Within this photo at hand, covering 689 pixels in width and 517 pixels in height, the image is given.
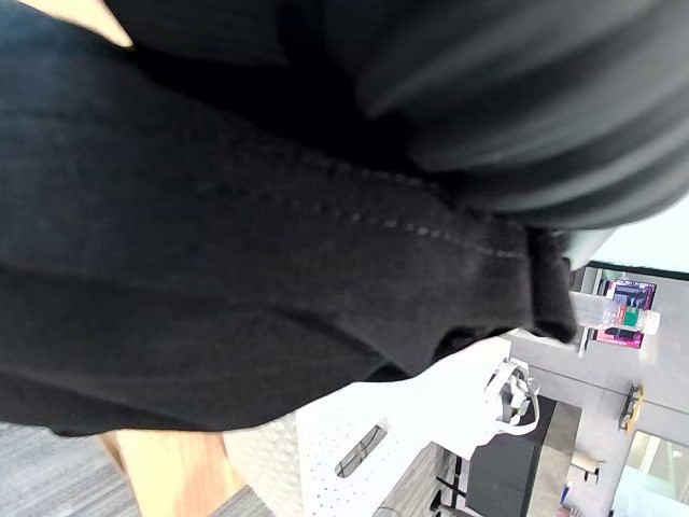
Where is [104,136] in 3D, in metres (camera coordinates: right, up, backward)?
(-0.048, 0.026, -0.063)

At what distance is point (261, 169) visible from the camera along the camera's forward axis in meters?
0.065

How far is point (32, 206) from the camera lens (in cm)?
6.1

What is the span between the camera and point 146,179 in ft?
0.215

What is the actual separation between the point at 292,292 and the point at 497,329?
55 millimetres

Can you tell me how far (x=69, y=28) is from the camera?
63 mm

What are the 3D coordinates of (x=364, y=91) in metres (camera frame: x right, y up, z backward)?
(0.002, 0.034, -0.063)

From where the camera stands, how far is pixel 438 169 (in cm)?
7.0

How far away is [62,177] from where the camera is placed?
6.2cm

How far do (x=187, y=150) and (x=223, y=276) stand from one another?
0.027 metres

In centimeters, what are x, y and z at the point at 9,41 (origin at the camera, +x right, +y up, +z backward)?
(-6.6, 4.3, -6.0)

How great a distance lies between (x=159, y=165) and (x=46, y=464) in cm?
89.0

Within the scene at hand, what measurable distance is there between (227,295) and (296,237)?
0.018 meters

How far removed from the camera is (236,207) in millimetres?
65

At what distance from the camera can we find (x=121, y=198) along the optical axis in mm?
65

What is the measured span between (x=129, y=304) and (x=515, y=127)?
0.088 meters

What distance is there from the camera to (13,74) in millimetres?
60

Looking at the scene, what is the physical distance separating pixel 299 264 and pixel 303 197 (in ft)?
0.045
